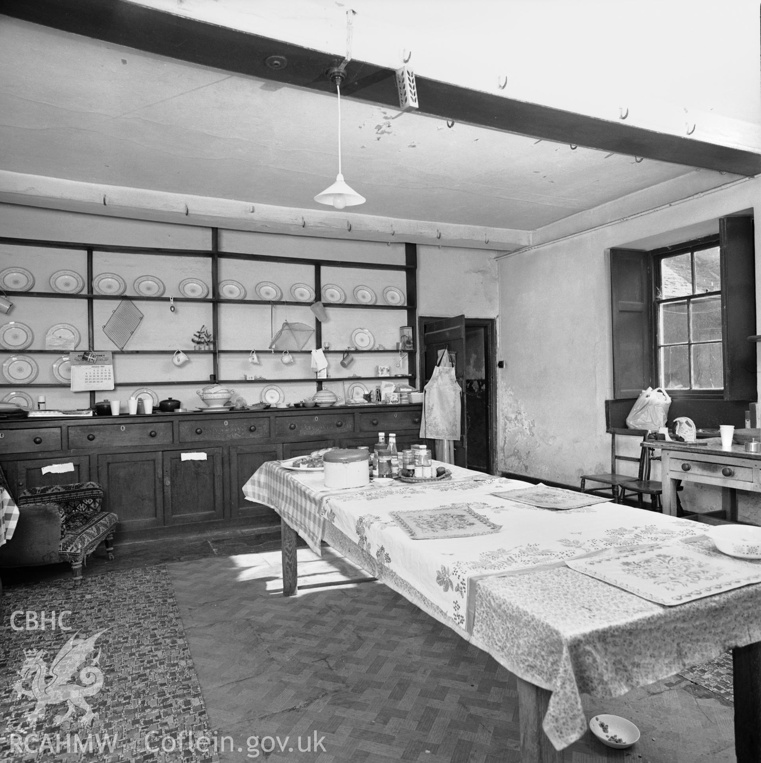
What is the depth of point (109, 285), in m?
5.582
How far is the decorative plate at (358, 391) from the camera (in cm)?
664.8
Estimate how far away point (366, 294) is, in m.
6.695
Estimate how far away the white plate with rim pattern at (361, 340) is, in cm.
667.6
